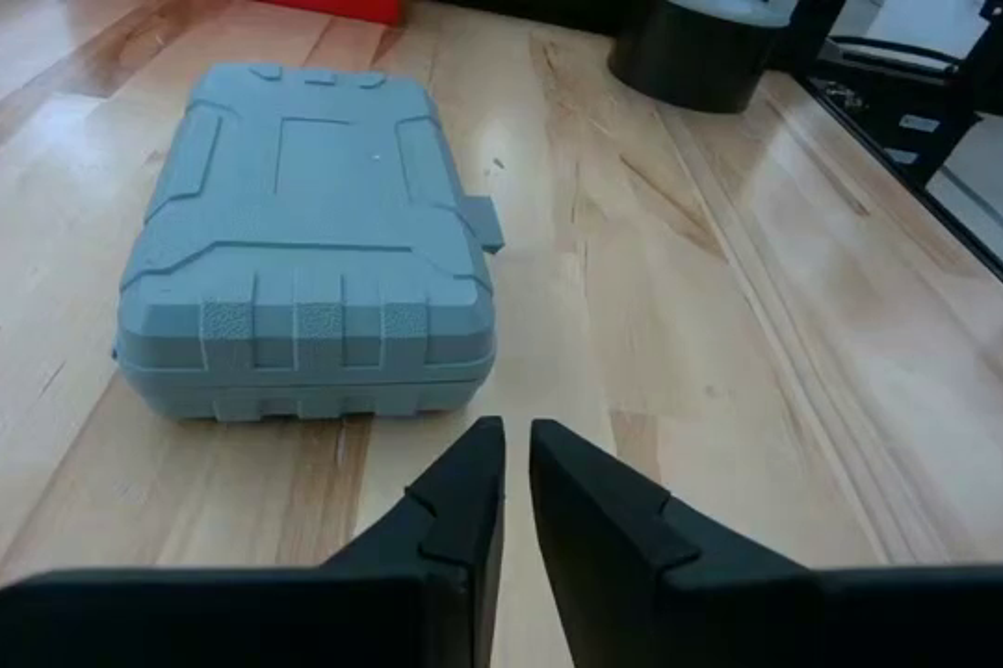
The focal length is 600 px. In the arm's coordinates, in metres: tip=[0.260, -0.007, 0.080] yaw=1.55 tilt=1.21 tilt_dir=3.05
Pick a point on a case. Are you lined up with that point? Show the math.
Case: pixel (305, 312)
Spot straight below the gripper: (454, 644)
Offset right in the picture ≈ -0.056 m
Offset up in the picture ≈ 0.072 m
Picture right, in the arm's axes = (cos(yaw), sin(yaw)) = (cos(1.55), sin(1.55)) = (0.021, 1.000)
Picture up, in the arm's axes = (-sin(yaw), cos(yaw)) = (-1.000, 0.021)
Move = offset right * picture right + offset up * picture up = -0.056 * (0.021, 1.000) + 0.072 * (-1.000, 0.021) = (-0.073, -0.054) m
Target = tip + move = (0.260, -0.007) + (-0.073, -0.054) = (0.187, -0.061) m
Distance to move = sqrt((-0.073)^2 + (-0.054)^2) = 0.091 m
Lined up (within 0.02 m)? 0.091 >= 0.02, so no
